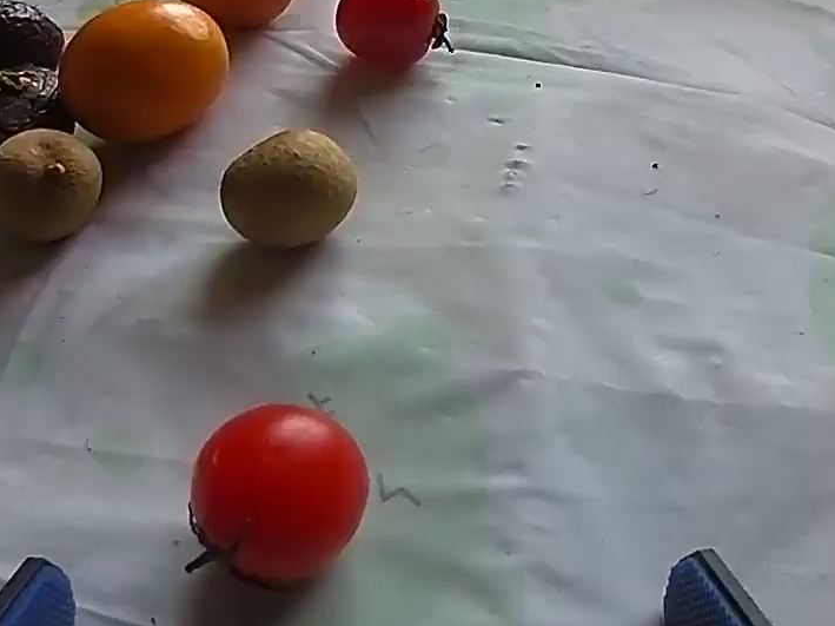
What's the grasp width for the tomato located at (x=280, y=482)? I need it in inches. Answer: Roughly 1.0 inches.
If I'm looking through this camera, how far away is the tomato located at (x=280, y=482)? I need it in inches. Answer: Roughly 4.0 inches.
